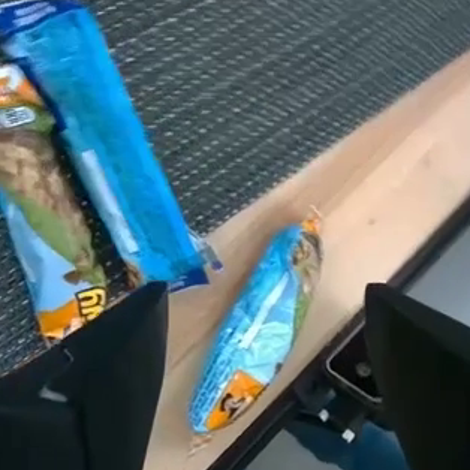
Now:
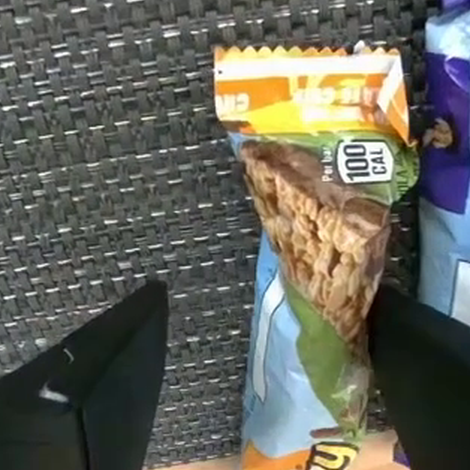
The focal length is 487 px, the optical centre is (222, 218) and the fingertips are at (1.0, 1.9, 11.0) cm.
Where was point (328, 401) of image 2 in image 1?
[61, 251]
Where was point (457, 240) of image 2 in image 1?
[74, 141]
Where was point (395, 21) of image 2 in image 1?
out of view
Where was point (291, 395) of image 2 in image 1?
[39, 256]
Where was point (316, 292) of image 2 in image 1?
[18, 185]
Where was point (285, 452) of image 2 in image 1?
[60, 305]
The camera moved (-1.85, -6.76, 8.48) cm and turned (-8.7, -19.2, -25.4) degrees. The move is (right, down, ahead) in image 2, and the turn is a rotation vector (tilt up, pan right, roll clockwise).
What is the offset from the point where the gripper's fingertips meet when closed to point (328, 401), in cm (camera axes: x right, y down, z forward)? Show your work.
Same point in image 1: (61, 251)
Lens distortion: small
Corrected for the turn = (61, 251) rotated by (8.7, 19.2, 25.4) degrees = (242, 144)
Parallax in y = 144 − 401 = -257 px
Pixels from centre = 144 − 218 = -74 px
Depth = (focal length × move down − pixels from centre × move ahead) / parallax = (487 × (-6.76) − (-74) × 8.48) / (-257) = (-3292.12 − (-627.52)) / (-257) = -2664.6 / (-257) = 10.4 cm
Right of the camera = (x − centre x) × depth / focal length = (328 − 222) × 10.4 / 487 = 2.3 cm
Down from the camera = (y − centre y) × depth / focal length = (401 − 218) × 10.4 / 487 = 3.9 cm
Offset = (right, down, depth) − fingertips = (2.3, 3.9, 10.4) − (1.0, 1.9, 11.0) = (1.3, 2.0, -0.6) cm
Would the fingertips close on that exact spot? maybe
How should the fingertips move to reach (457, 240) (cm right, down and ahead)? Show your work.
Same point in image 1: (74, 141)
Lens distortion: small
Corrected for the turn = (74, 141) rotated by (8.7, 19.2, 25.4) degrees = (298, 46)
Parallax in y = 46 − 240 = -194 px
Pixels from centre = 46 − 218 = -172 px
Depth = (focal length × move down − pixels from centre × move ahead) / parallax = (487 × (-6.76) − (-172) × 8.48) / (-194) = (-3292.12 − (-1458.56)) / (-194) = -1833.56 / (-194) = 9.5 cm
Right of the camera = (x − centre x) × depth / focal length = (457 − 222) × 9.5 / 487 = 4.6 cm
Down from the camera = (y − centre y) × depth / focal length = (240 − 218) × 9.5 / 487 = 0.4 cm
Offset = (right, down, depth) − fingertips = (4.6, 0.4, 9.5) − (1.0, 1.9, 11.0) = (3.6, -1.5, -1.5) cm
Would the fingertips close on that exact spot? no
